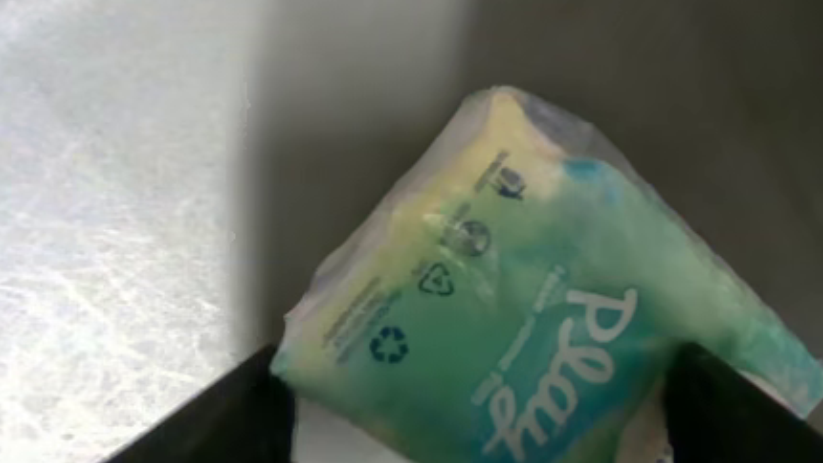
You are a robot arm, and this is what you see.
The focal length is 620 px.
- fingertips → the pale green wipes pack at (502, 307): 0.9 inches
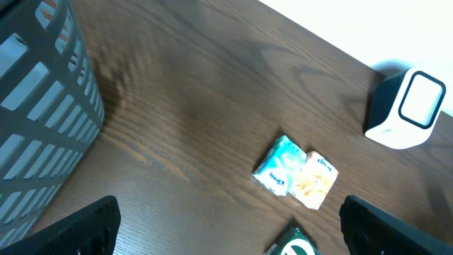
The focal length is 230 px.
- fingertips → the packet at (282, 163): 9.8 inches
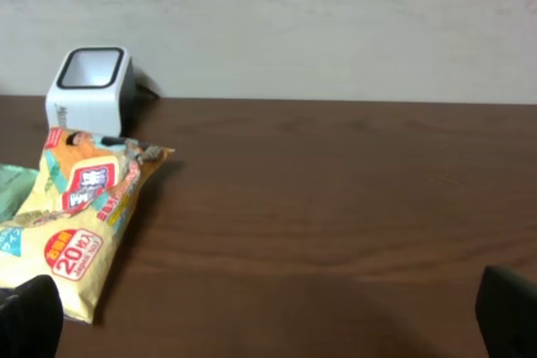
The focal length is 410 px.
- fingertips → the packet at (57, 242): 9.5 inches
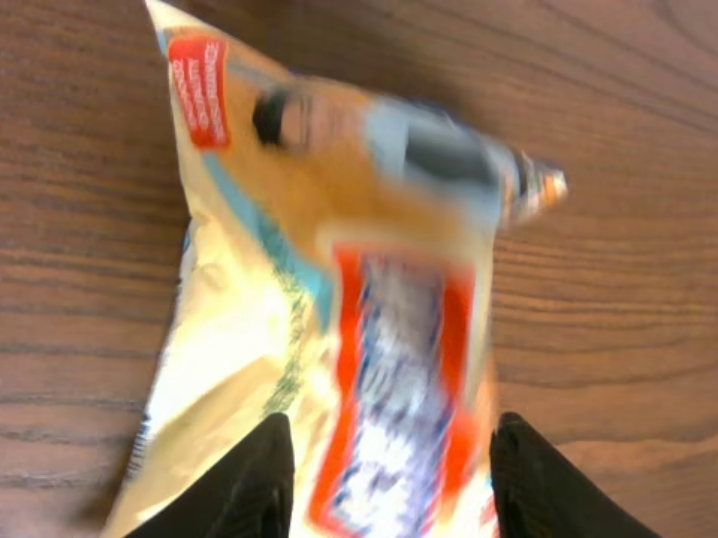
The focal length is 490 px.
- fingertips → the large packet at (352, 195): 2.6 inches
